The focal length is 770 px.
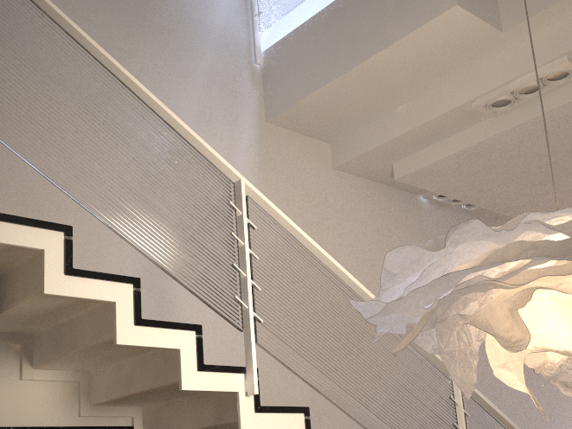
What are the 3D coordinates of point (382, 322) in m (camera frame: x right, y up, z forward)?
(0.27, -0.31, 2.15)

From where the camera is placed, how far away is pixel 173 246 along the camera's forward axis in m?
3.21

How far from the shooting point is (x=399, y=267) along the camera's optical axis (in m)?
1.90

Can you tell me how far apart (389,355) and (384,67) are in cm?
179

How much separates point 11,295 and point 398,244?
3.33 metres

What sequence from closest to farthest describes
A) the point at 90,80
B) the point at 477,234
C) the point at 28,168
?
1. the point at 477,234
2. the point at 90,80
3. the point at 28,168

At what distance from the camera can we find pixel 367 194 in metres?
5.76

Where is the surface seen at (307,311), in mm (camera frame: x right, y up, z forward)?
(103, -462, 3612)

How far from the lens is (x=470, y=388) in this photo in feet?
6.68

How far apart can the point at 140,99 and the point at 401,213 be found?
308cm

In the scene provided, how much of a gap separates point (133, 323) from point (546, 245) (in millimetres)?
1814

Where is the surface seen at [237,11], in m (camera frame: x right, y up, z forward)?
(-0.33, 1.38, 5.41)

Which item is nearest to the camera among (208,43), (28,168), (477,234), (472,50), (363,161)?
(477,234)

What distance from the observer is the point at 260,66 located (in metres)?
5.39

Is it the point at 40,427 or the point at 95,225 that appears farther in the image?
the point at 95,225

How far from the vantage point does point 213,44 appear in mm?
5143

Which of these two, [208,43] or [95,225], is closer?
[95,225]

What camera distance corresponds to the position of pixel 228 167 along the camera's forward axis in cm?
354

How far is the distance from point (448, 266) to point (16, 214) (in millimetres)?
2507

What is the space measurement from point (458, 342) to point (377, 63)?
9.42ft

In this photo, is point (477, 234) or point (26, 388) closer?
point (477, 234)

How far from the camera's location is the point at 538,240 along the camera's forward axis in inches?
75.5

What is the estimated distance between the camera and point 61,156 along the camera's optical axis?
299 cm
